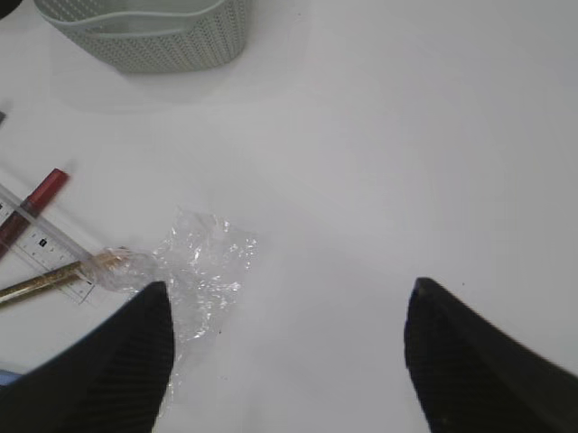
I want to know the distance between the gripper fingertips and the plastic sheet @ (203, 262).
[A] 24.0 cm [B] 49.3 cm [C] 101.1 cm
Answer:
A
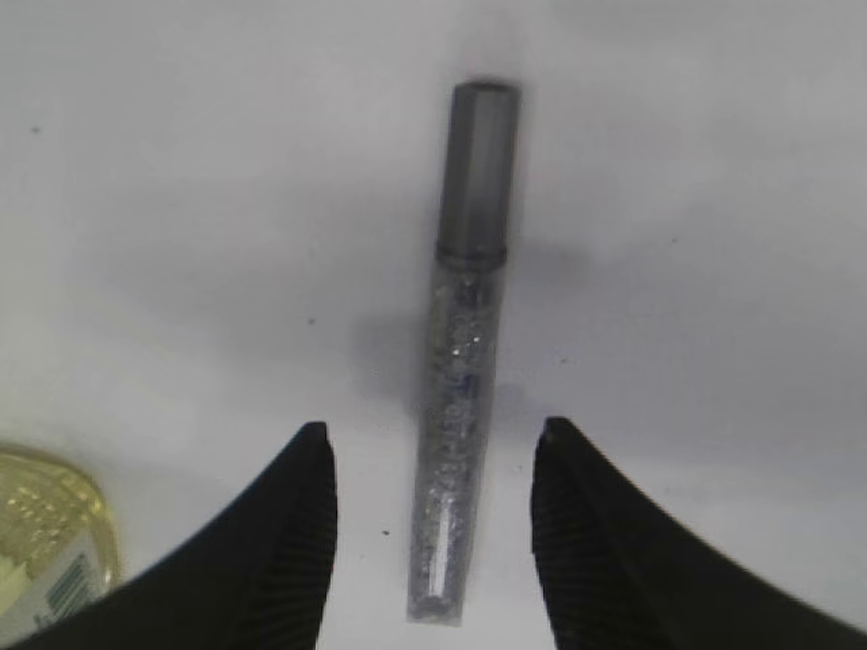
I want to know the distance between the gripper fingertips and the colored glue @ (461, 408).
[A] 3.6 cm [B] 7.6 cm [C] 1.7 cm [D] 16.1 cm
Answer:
C
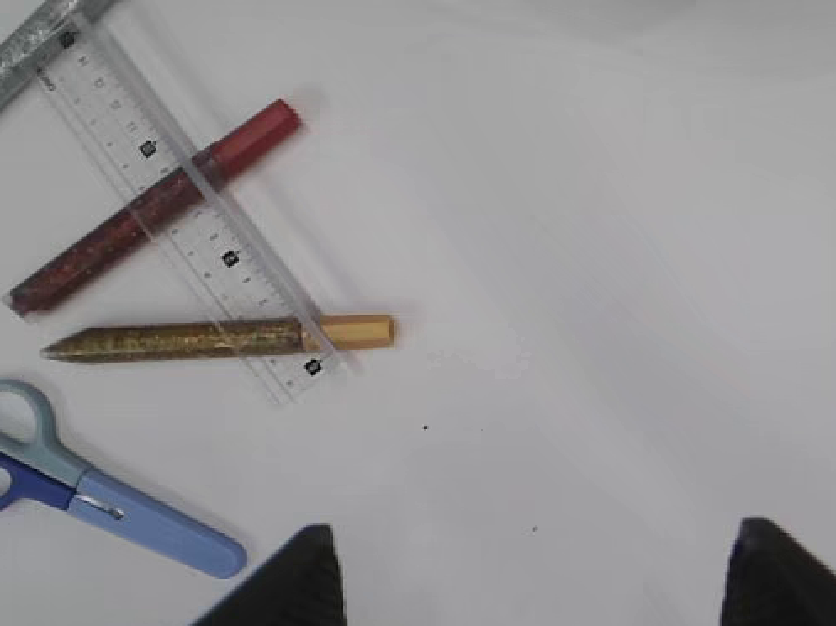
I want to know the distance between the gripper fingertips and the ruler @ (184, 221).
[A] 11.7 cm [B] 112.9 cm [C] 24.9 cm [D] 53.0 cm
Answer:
C
